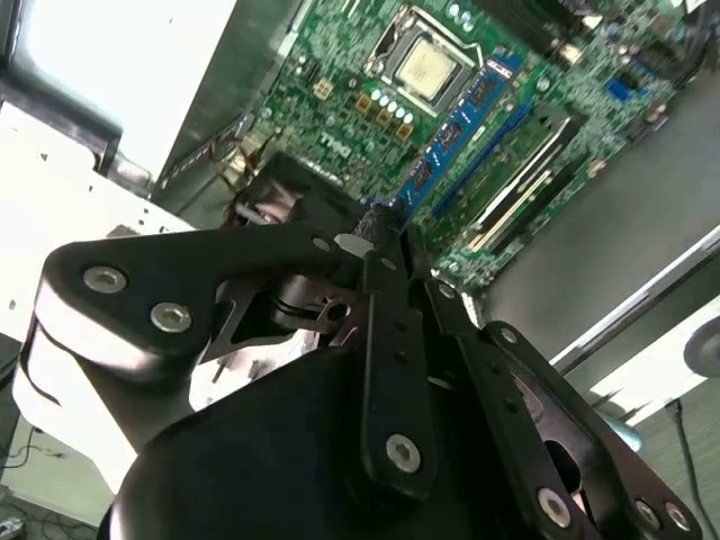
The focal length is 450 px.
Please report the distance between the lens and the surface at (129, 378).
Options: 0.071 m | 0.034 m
0.071 m
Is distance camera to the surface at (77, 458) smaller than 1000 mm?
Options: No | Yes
No
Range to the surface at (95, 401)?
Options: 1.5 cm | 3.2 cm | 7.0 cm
7.0 cm
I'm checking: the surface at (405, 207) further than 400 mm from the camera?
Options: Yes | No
No
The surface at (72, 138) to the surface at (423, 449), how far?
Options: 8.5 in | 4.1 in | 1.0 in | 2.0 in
8.5 in
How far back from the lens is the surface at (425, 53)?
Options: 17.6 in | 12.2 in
12.2 in
